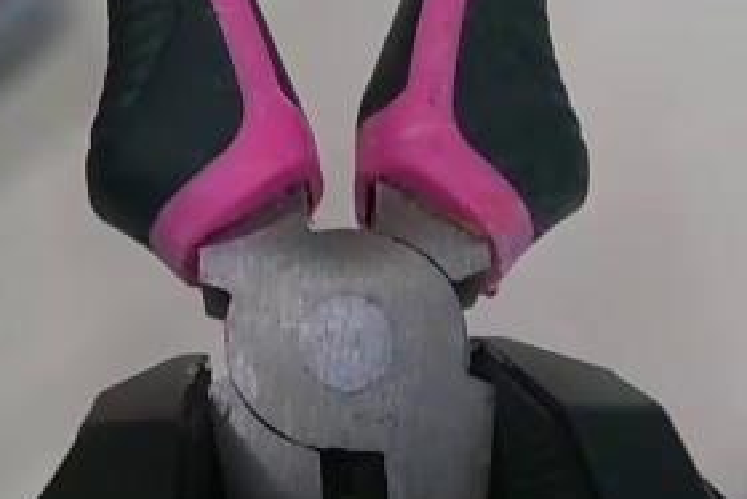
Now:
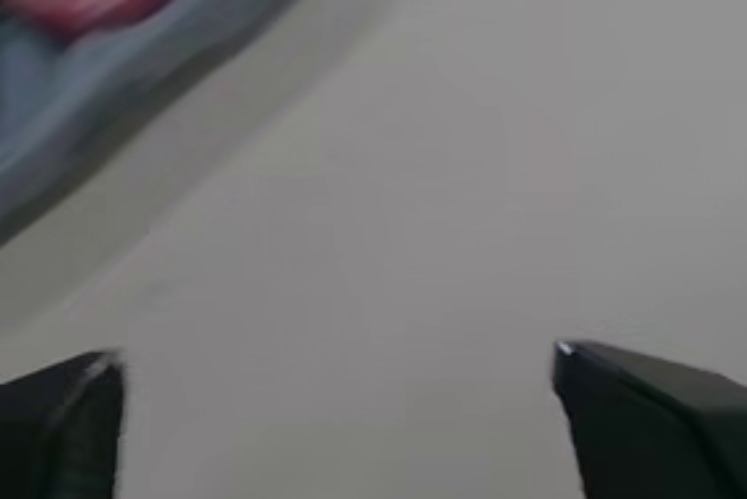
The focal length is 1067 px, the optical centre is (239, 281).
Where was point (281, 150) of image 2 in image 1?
[1, 224]
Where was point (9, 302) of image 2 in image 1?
out of view
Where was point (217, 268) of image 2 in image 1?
out of view
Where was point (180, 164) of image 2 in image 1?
out of view
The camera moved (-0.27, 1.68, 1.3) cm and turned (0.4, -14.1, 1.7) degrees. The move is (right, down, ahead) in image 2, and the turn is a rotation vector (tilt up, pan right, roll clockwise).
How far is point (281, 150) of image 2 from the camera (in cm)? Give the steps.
In image 1: (1, 224)
Lens distortion: small
Without the rotation = (1, 224) rotated by (-0.4, 14.1, -1.7) degrees = (266, 236)
Shift in y = 236 - 150 = 86 px
Pixels from centre = 236 - 281 = -45 px
Depth = (focal length * move down - pixels from centre * move ahead) / shift = (1067 * 1.68 - (-45) * 1.3) / 86 = (1792.56 - (-58.5)) / 86 = 1851.06 / 86 = 21.5 cm
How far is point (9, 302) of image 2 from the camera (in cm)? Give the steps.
In image 1: out of view, so can't triangulate
Estimated depth: about 21.1 cm
